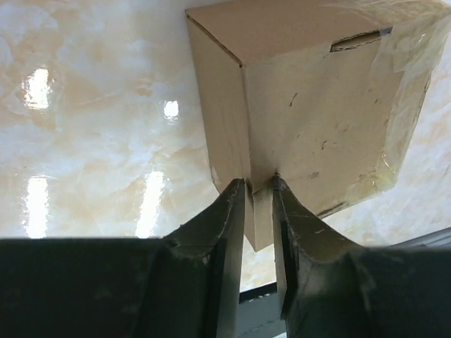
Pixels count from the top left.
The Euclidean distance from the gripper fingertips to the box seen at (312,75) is 6.0 centimetres.
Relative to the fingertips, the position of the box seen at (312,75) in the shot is higher.
